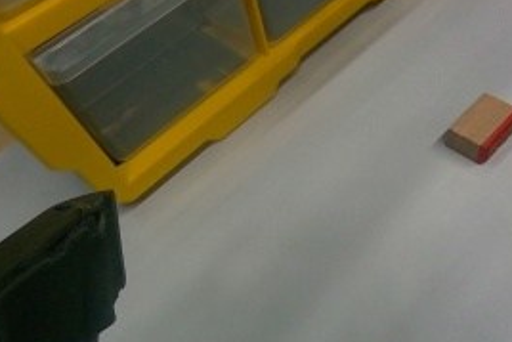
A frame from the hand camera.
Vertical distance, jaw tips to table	10.2 cm
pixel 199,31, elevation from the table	6.8 cm
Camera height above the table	20.2 cm
